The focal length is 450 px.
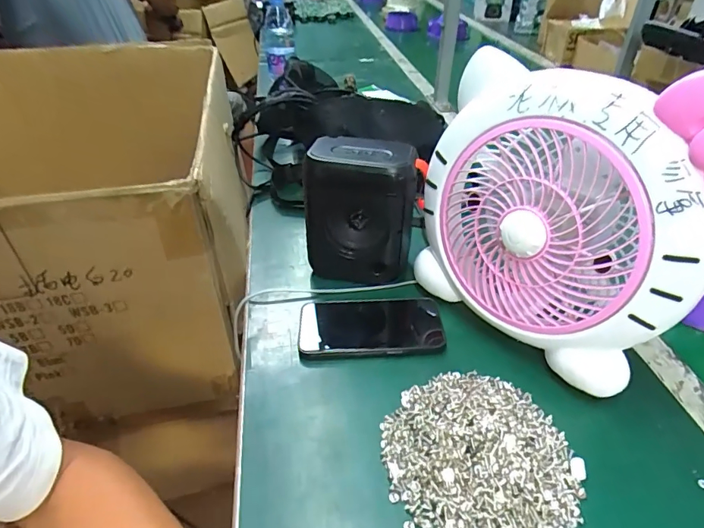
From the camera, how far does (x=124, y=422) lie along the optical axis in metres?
0.600

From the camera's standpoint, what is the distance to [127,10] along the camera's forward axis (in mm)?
1271

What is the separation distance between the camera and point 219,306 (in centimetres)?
52.6

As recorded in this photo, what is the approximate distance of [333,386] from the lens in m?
0.423

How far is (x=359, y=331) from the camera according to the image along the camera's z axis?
0.583 m

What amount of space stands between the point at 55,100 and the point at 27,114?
0.249 ft

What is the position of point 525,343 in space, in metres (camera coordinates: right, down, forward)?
(0.175, 0.080, 0.443)

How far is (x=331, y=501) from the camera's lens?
340 mm

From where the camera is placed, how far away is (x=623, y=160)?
0.320 metres

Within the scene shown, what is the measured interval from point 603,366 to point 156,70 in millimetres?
734

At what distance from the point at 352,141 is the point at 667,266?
0.318 m

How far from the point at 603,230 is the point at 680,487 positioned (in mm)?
222

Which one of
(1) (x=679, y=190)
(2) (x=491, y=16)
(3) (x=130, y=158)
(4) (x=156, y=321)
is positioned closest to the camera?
(1) (x=679, y=190)

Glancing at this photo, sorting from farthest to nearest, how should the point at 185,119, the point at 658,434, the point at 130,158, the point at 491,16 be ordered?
the point at 491,16, the point at 130,158, the point at 185,119, the point at 658,434

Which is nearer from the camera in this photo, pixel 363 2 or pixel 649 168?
pixel 649 168

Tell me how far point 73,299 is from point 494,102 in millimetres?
446

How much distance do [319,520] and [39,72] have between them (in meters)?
0.881

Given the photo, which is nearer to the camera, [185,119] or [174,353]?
[174,353]

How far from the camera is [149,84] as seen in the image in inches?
29.56

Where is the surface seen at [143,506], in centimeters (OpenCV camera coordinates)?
(-14.3, 16.7, 31.6)

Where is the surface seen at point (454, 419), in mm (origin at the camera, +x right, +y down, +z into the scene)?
(86, 130, 370)

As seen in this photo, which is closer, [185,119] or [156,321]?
[156,321]

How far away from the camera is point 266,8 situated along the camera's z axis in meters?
0.859
